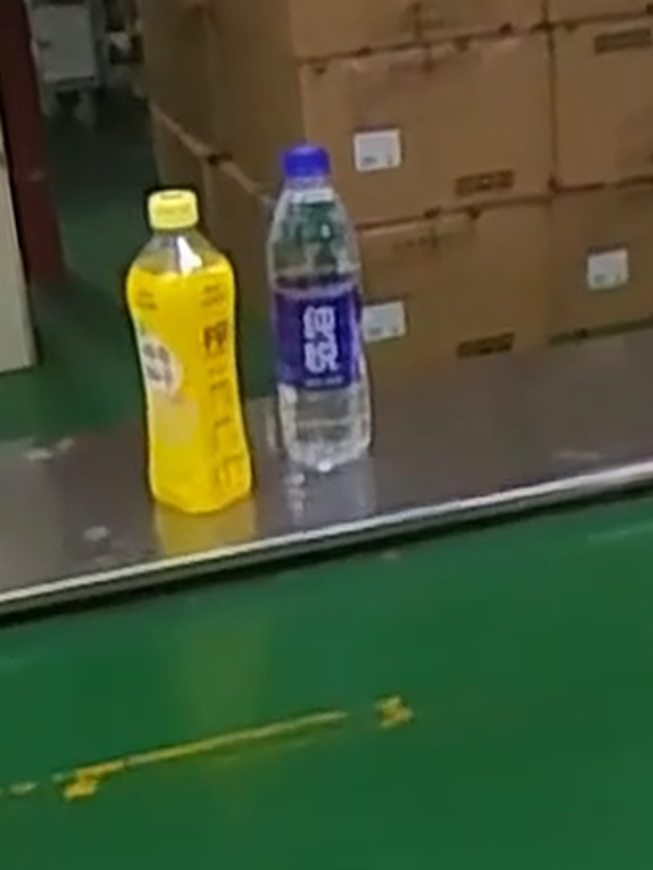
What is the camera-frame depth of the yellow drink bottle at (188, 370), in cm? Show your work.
Edge pixels: (170, 188), (201, 513)
Real span parallel to the image plane ≈ 21.7 cm
Span in pixels = √((201 - 170)² + (513 - 188)²) = 326 px
Focal length ≈ 1580 px
Distance from the camera = focal length · real span / span in pixels = 1580 · 21.7 / 326 = 105.2 cm
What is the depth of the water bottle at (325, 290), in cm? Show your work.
Edge pixels: (304, 144), (329, 471)
Real span parallel to the image plane ≈ 23.5 cm
Span in pixels = √((329 - 304)² + (471 - 144)²) = 328 px
Distance from the camera = focal length · real span / span in pixels = 1580 · 23.5 / 328 = 113.2 cm
